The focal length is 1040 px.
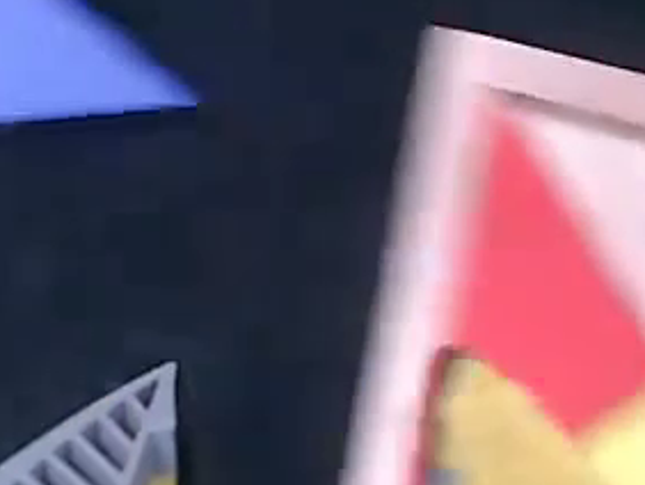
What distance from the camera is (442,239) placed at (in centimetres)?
21.8

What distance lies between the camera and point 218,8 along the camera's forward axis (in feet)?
0.695

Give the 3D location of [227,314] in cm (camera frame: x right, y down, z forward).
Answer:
(-2.0, 1.5, 21.7)

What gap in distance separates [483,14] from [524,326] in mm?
65

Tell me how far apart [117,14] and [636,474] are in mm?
146

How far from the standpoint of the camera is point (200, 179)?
214 millimetres

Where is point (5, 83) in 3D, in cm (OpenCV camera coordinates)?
(-6.3, -3.2, 20.3)

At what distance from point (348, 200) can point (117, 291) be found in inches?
2.05

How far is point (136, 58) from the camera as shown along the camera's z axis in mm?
208

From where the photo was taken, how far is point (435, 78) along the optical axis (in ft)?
0.712

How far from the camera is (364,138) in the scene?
0.714 ft

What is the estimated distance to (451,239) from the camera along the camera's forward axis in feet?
0.716

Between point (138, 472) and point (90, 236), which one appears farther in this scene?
point (90, 236)

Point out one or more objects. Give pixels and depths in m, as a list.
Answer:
- tray [636,101]: 0.221 m
- purple triangle [8,44]: 0.203 m

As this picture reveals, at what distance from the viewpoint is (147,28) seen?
0.211 meters

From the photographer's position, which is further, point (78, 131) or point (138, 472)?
point (78, 131)
